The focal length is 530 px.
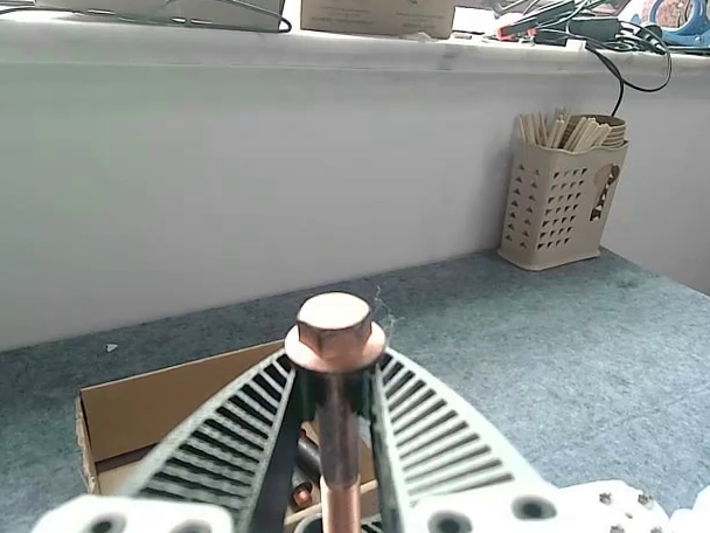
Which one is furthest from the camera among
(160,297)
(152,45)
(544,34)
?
(544,34)

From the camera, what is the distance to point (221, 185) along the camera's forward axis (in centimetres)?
50.2

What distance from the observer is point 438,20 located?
58.6 centimetres

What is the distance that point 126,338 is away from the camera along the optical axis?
0.490m

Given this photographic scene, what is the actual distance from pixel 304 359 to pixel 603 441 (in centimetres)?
37.6

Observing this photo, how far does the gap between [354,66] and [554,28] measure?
304 millimetres

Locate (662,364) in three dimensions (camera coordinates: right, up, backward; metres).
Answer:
(0.298, -0.094, -0.514)

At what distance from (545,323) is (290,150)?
32.6 cm

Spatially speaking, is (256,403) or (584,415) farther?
(584,415)

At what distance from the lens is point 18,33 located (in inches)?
13.66

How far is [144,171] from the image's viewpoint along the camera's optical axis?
462 millimetres

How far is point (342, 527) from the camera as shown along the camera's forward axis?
0.481 ft

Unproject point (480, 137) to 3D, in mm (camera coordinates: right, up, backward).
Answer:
(152, 157, -643)

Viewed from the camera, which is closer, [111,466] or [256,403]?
[256,403]

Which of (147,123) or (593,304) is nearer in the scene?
(147,123)

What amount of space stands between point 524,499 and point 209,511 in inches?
1.77

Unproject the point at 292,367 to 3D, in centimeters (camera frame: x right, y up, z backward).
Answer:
(-1.4, -2.3, -11.9)

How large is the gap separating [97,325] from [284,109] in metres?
0.269

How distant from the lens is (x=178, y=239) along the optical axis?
50.2cm

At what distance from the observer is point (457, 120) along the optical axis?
615mm

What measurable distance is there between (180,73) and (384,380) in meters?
0.409

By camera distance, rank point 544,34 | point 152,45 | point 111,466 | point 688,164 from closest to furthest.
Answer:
point 111,466
point 152,45
point 544,34
point 688,164

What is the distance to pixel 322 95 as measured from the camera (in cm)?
51.7
